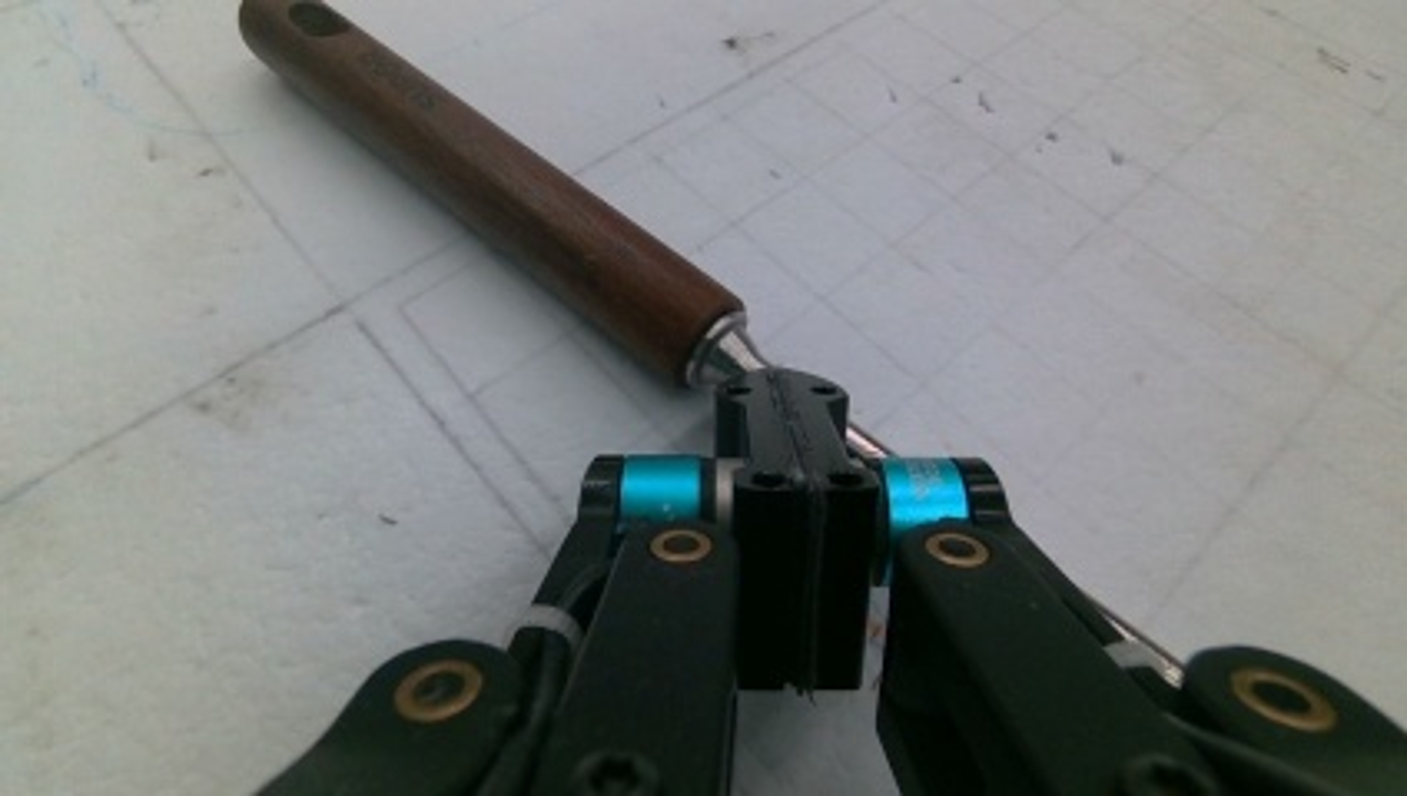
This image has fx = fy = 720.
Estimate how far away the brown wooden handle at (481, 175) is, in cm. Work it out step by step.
Real size ≈ 1.7 cm
Edge pixels: (453, 215), (509, 137)
Apparent size = sqrt((509 - 453)^2 + (215 - 137)^2) = 96 px
Depth = focal length * real size / apparent size = 720 * 1.7 / 96 = 12.8 cm
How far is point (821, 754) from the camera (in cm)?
9.3
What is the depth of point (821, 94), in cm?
16.0
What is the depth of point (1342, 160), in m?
0.15
